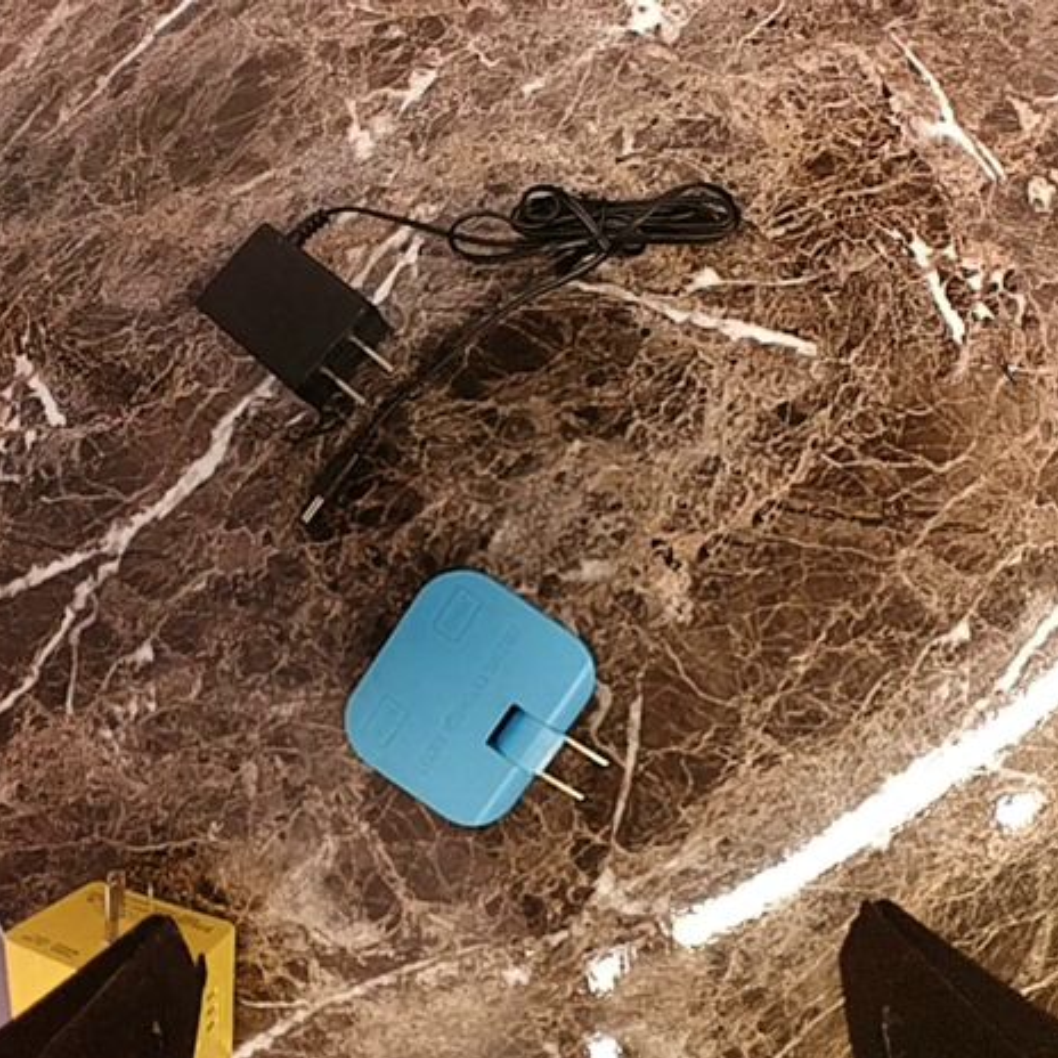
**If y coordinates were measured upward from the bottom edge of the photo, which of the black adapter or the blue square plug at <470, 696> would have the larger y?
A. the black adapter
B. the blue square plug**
A

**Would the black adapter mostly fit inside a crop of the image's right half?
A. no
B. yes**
A

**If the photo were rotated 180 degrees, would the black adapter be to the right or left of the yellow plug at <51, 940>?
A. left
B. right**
A

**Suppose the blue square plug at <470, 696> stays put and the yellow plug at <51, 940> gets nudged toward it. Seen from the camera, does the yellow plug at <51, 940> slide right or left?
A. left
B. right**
B

